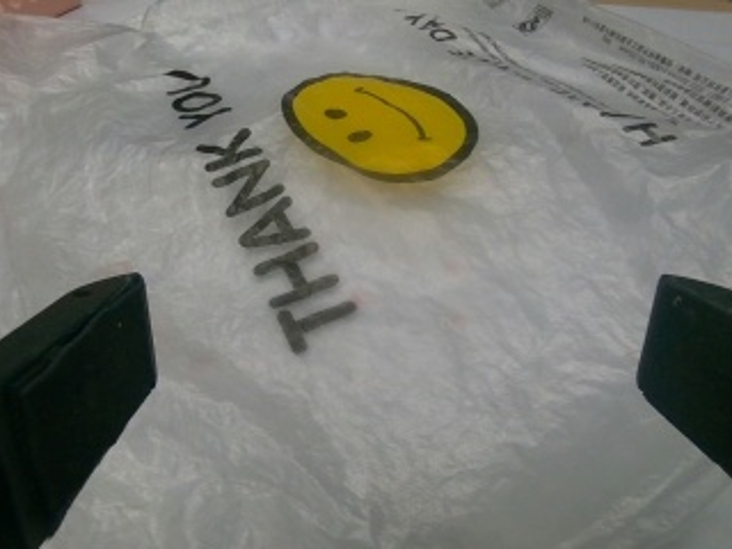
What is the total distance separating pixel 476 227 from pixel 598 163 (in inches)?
2.63

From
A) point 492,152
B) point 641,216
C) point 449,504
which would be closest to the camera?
point 449,504

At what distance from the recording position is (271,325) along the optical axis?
17.5cm

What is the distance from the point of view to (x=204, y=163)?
238 mm

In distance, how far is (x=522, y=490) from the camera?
0.127 meters

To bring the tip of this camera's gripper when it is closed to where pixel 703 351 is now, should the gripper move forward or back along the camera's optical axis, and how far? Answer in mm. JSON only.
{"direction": "back", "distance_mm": 35}

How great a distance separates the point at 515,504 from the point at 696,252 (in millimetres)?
123

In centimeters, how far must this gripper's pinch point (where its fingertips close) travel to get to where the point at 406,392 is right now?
5.1

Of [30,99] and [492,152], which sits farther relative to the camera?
[30,99]

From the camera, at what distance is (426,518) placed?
0.124 m

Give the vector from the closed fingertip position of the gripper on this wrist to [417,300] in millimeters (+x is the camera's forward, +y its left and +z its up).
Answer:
(67, -12, -3)

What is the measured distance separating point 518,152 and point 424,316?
106 mm

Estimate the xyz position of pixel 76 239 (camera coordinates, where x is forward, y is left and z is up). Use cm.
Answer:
(21.0, 12.5, 1.5)

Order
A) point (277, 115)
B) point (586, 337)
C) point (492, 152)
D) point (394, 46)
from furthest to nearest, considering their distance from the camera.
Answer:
point (394, 46) > point (277, 115) > point (492, 152) > point (586, 337)

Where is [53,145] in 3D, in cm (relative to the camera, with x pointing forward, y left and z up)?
(26.4, 17.0, 7.0)

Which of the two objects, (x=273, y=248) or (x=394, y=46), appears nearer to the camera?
(x=273, y=248)

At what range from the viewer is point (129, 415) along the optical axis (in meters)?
0.078

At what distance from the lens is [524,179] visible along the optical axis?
0.727 ft

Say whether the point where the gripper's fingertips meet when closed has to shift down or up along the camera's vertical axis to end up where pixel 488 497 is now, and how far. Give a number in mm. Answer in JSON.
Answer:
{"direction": "down", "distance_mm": 50}

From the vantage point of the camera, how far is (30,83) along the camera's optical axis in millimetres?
315

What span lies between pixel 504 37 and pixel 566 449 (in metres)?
0.263

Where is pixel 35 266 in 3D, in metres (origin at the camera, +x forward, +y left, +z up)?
(0.201, 0.136, 0.003)

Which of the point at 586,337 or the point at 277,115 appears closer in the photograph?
the point at 586,337

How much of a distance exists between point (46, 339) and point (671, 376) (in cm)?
9.5

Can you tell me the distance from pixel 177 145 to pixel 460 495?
0.214 meters

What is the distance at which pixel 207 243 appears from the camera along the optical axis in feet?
0.672

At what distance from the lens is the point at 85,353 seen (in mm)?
68
